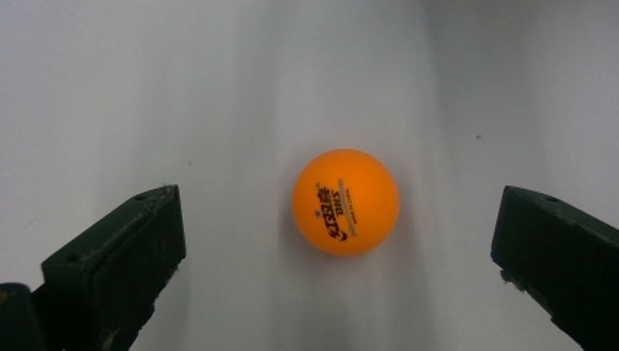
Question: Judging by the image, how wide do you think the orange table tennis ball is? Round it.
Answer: 4 cm

